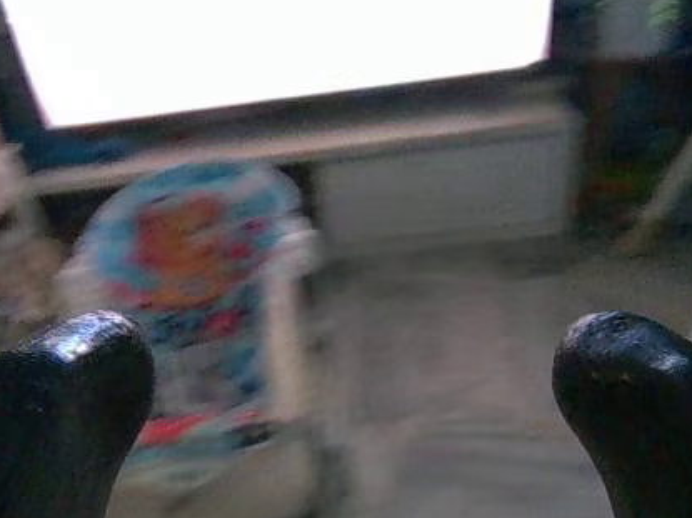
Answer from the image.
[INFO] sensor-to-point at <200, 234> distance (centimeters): 116
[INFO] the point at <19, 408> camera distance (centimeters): 7
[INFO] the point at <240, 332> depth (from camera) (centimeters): 106
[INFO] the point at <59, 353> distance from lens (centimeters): 8
